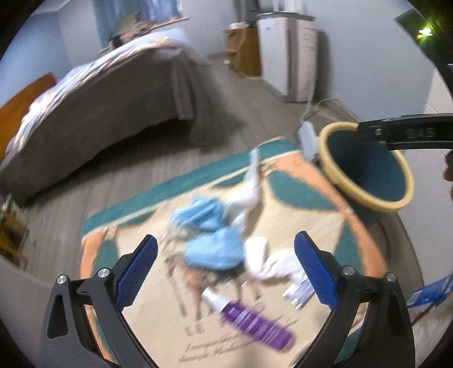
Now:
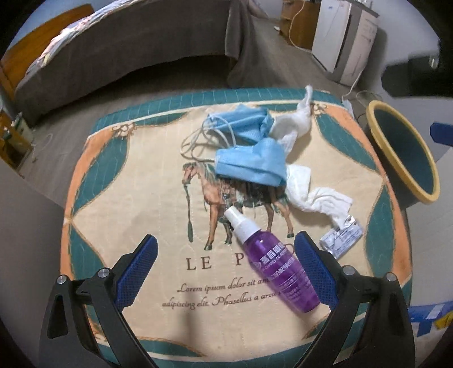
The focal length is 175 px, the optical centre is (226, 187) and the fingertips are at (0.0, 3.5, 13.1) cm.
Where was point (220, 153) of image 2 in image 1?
[188, 247]
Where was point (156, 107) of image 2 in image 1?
[130, 206]
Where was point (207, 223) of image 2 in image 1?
[194, 300]
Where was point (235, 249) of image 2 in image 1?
[217, 316]
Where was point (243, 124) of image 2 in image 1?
[200, 216]
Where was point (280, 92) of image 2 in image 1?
[230, 163]
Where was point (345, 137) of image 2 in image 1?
[297, 188]
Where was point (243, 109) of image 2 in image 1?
[198, 201]
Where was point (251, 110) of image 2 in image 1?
[204, 203]
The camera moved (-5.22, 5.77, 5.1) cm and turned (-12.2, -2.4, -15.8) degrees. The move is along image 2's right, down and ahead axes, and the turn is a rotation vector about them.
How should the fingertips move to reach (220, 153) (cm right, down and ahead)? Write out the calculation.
Match in image 1: (188, 247)
Lens distortion: too large to triangulate
Depth ≈ 20.6 cm
Right of the camera = (x - centre x) · depth / focal length = (220 - 226) · 20.6 / 175 = -0.7 cm
Down from the camera = (y - centre y) · depth / focal length = (153 - 187) · 20.6 / 175 = -4.0 cm
Offset = (right, down, depth) - fingertips = (-0.7, -4.0, 20.6) - (0.0, 3.5, 13.1) = (-0.7, -7.5, 7.5) cm
Between the fingers? no
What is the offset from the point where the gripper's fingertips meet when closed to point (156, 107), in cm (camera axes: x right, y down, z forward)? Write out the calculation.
Match in image 1: (130, 206)
Lens distortion: too large to triangulate
Depth ≈ 25.4 cm
Right of the camera ≈ -11.7 cm
Down from the camera ≈ -13.4 cm
Offset = (right, down, depth) - fingertips = (-11.7, -13.4, 25.4) - (0.0, 3.5, 13.1) = (-11.7, -16.9, 12.3) cm
Between the fingers? no
